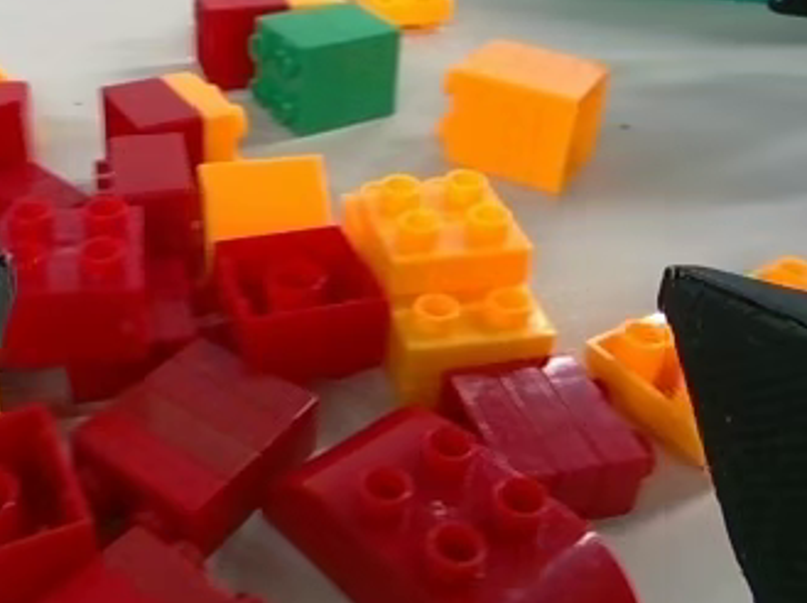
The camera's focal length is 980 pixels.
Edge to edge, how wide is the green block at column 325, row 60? Approx. 2.0 inches
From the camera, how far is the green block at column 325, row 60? Approx. 12.6 inches
